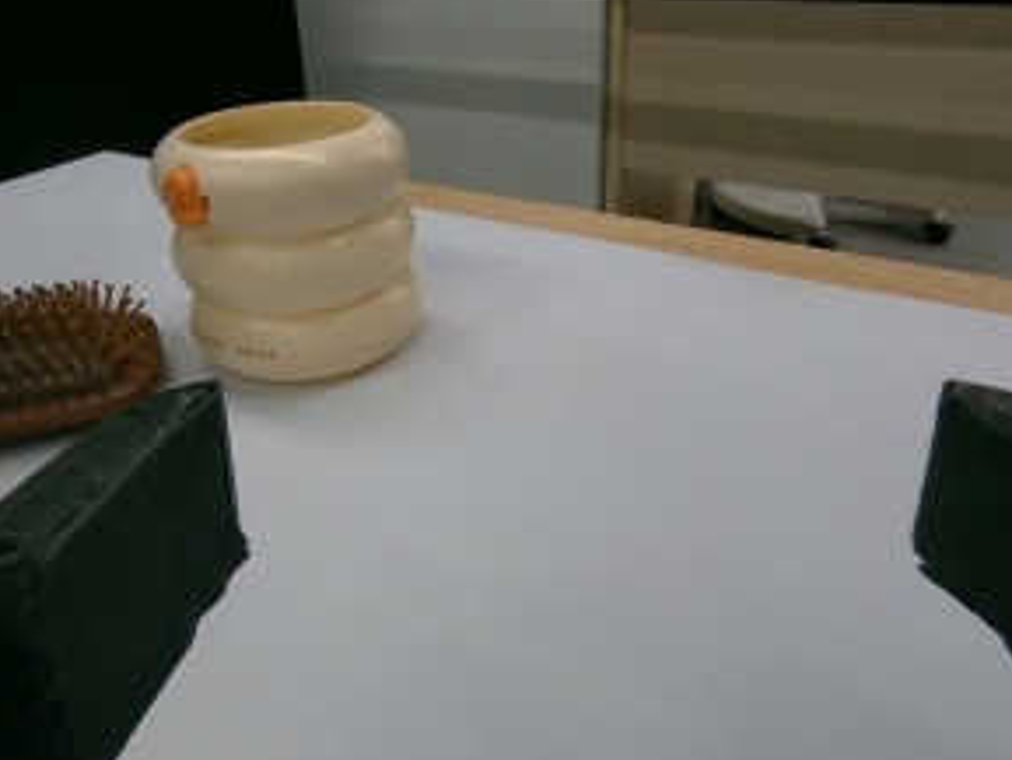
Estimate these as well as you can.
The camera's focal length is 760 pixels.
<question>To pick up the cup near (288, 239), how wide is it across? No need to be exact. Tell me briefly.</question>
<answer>Looks like 4 inches.</answer>
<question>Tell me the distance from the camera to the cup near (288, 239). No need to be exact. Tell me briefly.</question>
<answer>Roughly 11 inches from the viewpoint.</answer>
